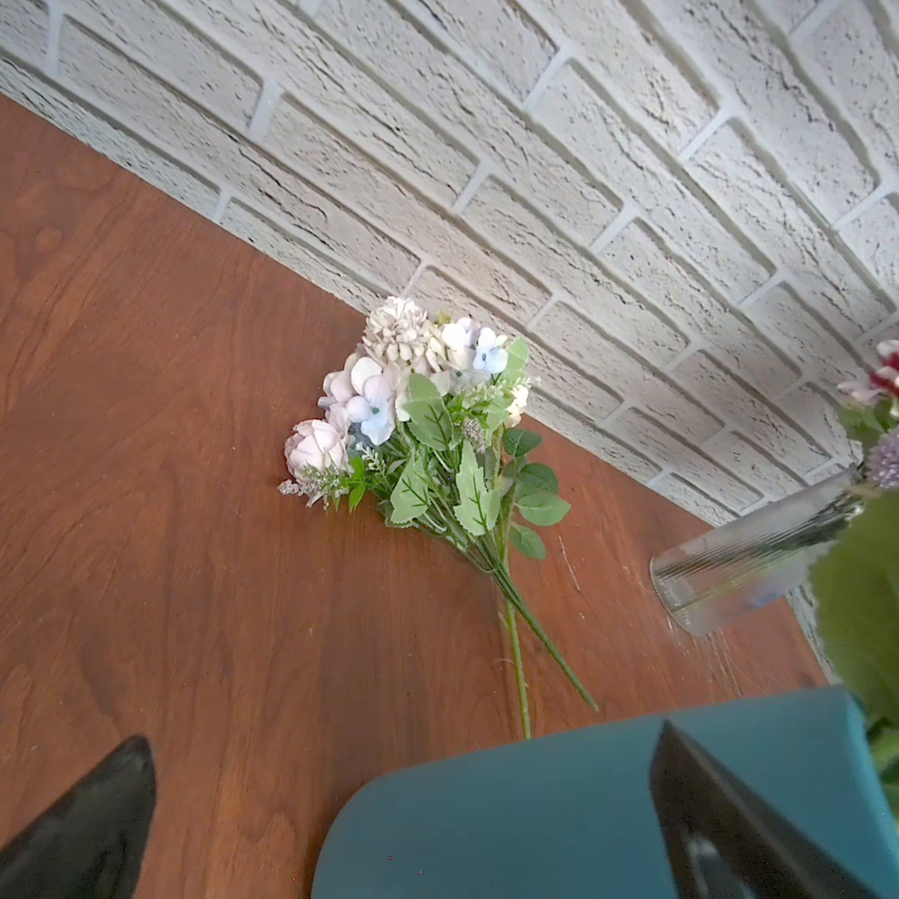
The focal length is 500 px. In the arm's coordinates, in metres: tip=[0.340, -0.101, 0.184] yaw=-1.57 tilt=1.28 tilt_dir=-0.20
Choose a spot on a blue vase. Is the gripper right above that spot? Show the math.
Blue vase: at (521, 819)
Spot straight below the gripper: (170, 867)
Error right in the picture: about 0.071 m
Error up in the picture: about 0.003 m
Picture right, in the arm's axes = (cos(yaw), sin(yaw)) = (cos(-1.57), sin(-1.57)) = (0.001, -1.000)
Picture up, in the arm's axes = (-sin(yaw), cos(yaw)) = (1.000, 0.001)
Move = error right * picture right + error up * picture up = 0.071 * (0.001, -1.000) + 0.003 * (1.000, 0.001) = (0.003, -0.071) m
New position = tip + move = (0.340, -0.101) + (0.003, -0.071) = (0.343, -0.172) m
Length of the move = sqrt(0.003^2 + (-0.071)^2) = 0.071 m
Lined up (within 0.02 m)? 0.071 >= 0.02, so no
